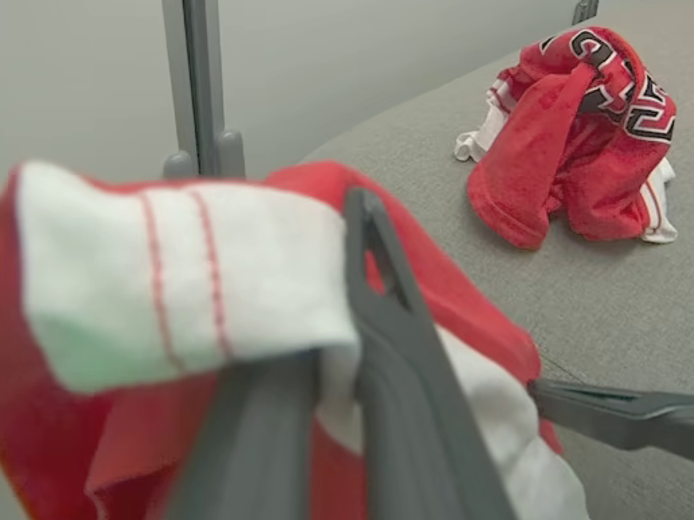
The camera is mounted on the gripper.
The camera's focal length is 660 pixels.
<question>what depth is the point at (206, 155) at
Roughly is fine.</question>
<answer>33 inches.</answer>
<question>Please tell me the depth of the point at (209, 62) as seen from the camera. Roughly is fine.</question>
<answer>30 inches.</answer>
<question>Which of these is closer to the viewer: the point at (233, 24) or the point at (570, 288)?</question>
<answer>The point at (570, 288).</answer>
